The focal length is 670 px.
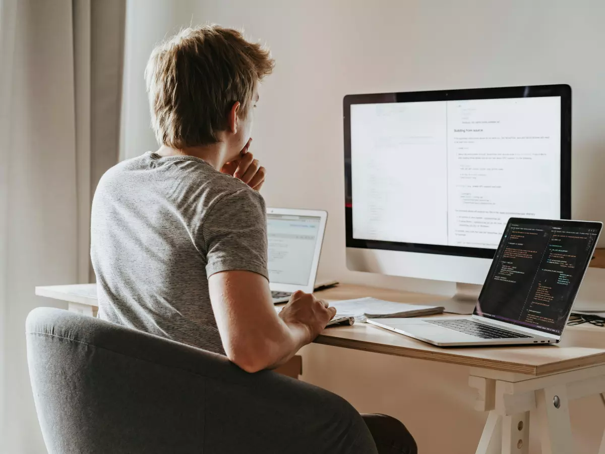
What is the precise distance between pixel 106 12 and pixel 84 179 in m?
0.56

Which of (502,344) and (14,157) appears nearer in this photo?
(502,344)

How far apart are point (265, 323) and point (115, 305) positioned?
1.02 feet

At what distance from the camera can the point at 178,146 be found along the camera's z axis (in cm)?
122

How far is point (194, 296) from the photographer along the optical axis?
1038 millimetres

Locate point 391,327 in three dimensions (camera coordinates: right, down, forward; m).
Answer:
(0.17, 0.19, 1.29)

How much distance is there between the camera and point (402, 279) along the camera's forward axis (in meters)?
1.95

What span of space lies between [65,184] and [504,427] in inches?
59.8

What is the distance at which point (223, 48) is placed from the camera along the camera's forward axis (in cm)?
121

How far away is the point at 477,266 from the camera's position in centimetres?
154

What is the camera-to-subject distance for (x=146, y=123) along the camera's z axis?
2465 mm

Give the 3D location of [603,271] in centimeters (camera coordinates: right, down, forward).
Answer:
(74, 11, 164)

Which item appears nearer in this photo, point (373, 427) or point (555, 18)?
point (373, 427)

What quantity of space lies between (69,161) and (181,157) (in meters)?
1.12

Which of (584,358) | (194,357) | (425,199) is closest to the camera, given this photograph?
(194,357)

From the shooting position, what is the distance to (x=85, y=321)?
861mm

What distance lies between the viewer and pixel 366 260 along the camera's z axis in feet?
5.73

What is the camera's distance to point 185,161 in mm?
1119

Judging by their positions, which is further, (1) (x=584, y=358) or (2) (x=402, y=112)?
(2) (x=402, y=112)

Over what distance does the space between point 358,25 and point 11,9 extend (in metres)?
1.02

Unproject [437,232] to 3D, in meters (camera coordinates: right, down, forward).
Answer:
(0.32, 0.01, 1.60)

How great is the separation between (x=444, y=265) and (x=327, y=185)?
24.1 inches

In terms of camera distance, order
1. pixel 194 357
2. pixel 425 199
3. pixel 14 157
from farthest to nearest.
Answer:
1. pixel 14 157
2. pixel 425 199
3. pixel 194 357
